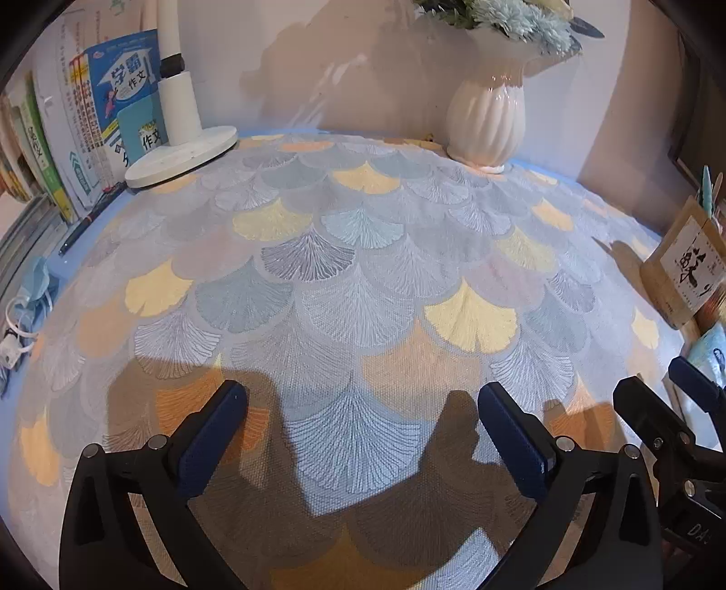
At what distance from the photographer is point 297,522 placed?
8.0 cm

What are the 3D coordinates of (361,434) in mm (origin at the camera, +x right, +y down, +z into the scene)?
(1, 53, 104)

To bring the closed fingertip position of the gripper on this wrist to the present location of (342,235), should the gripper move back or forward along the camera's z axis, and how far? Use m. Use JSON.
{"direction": "forward", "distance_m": 0.043}

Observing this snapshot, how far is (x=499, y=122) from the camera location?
21.3cm

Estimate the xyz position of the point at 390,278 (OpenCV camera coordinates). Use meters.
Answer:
(0.017, -0.014, 0.156)

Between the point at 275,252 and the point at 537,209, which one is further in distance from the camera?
the point at 537,209

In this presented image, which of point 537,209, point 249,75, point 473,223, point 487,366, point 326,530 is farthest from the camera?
point 249,75

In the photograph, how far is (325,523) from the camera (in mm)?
81

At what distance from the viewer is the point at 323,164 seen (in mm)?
229

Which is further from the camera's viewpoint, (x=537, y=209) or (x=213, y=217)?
(x=537, y=209)

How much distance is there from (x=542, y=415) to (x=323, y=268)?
5.62 inches

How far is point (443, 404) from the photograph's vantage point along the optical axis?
114mm

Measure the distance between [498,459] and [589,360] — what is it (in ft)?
0.313

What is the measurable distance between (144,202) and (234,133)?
136 mm

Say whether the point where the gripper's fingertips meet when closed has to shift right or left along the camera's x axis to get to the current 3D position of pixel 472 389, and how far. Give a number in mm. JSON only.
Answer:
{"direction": "right", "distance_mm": 52}

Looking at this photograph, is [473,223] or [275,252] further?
[473,223]

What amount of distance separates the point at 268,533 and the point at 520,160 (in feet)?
1.590

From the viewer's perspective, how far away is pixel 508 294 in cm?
15.6

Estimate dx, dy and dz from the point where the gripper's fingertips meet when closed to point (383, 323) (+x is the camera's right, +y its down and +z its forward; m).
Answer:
(0.012, -0.025, 0.007)

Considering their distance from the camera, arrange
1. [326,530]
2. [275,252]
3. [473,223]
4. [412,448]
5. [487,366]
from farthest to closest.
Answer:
[473,223] → [275,252] → [487,366] → [412,448] → [326,530]

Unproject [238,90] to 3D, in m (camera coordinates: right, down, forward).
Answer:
(-0.167, -0.290, 0.272)

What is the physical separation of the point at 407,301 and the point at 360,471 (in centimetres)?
8.8

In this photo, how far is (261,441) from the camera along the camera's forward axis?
0.322 ft

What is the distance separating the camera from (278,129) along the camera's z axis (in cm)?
32.6

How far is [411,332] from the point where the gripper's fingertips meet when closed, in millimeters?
33

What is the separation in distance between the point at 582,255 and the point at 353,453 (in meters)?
0.250

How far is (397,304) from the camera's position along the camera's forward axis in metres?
0.145
